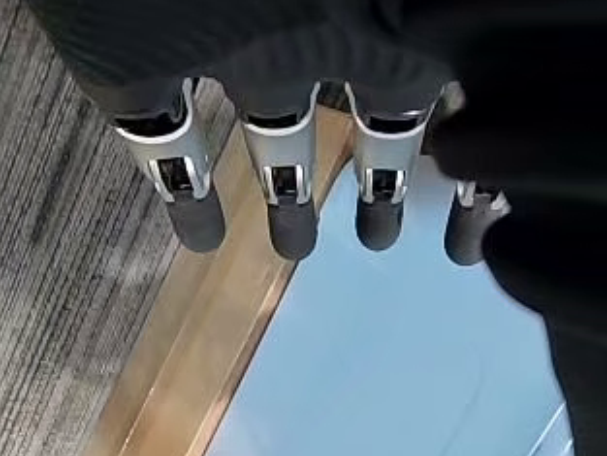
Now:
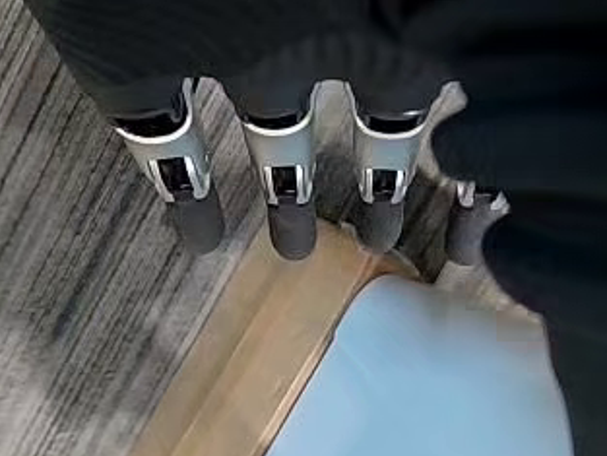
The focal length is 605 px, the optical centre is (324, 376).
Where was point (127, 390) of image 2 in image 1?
[115, 298]
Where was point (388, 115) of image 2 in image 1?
on the gripper
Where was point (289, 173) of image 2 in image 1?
on the gripper
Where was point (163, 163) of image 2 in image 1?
on the gripper
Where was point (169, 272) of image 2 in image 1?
hidden
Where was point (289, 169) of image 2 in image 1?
on the gripper
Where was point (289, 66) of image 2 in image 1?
on the gripper
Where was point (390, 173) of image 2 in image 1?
on the gripper
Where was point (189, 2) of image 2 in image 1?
on the gripper
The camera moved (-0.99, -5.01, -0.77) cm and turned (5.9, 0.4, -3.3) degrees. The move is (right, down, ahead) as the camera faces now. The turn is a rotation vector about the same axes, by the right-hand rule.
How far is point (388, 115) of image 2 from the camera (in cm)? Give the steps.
Same point in image 1: it moves with the camera, so can't triangulate
Depth ≈ 13.1 cm
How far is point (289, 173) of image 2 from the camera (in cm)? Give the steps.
Same point in image 1: it moves with the camera, so can't triangulate
Depth ≈ 15.5 cm
